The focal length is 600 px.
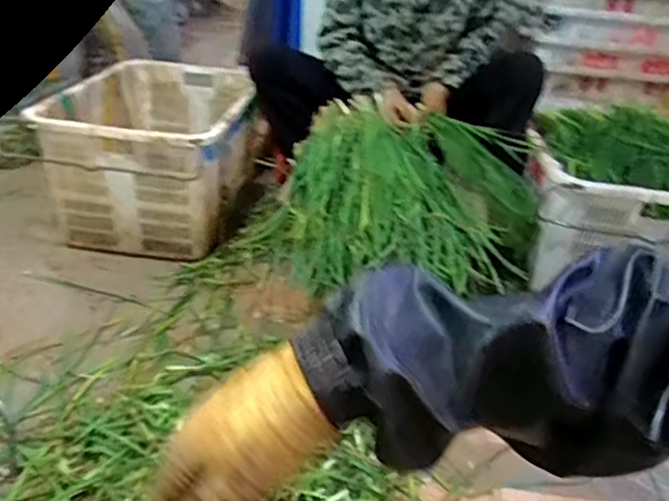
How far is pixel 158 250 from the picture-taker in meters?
1.520

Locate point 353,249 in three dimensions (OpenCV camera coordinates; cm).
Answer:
(3.4, -0.3, 106.9)

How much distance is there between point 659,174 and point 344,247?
95.2 cm

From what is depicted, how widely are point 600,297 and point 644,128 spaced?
57.18 inches

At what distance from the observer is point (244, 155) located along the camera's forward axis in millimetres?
1734

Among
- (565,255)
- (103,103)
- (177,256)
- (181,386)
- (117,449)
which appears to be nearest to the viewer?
(117,449)

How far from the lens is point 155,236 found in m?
1.500

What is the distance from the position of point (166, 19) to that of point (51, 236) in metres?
1.428

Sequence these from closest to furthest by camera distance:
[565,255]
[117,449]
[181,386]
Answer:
[117,449], [181,386], [565,255]

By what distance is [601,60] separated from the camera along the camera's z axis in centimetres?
180.6

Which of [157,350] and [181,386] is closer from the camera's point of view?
[181,386]

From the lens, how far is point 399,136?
1289 mm

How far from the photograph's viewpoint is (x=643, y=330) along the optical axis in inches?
10.89

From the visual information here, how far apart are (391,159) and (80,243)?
85.8 cm

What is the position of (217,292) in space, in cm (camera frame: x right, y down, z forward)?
(-27.6, 9.8, 140.5)

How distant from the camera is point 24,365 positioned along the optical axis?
3.805 ft

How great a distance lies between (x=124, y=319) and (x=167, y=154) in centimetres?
38.6

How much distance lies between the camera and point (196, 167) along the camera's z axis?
1.371 meters

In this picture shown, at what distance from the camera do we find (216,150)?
139.2cm

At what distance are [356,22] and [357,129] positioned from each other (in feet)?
1.723

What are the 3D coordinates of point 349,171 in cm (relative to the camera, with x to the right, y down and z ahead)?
(2.9, -15.4, 116.4)

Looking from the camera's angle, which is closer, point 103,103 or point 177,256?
point 177,256

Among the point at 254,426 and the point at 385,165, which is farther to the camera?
the point at 385,165
